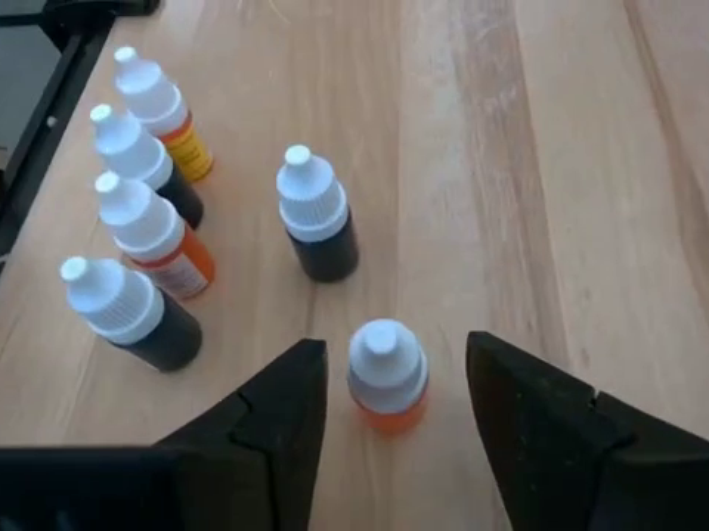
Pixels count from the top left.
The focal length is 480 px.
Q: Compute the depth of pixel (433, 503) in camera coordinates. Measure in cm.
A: 11.7 centimetres
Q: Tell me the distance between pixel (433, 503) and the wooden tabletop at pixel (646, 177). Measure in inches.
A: 4.7 inches
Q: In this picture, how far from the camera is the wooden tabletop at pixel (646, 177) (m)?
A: 0.153 metres
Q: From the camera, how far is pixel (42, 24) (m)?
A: 0.240 metres
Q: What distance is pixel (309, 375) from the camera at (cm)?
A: 8.2 centimetres
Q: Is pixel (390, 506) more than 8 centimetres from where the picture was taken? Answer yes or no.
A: yes
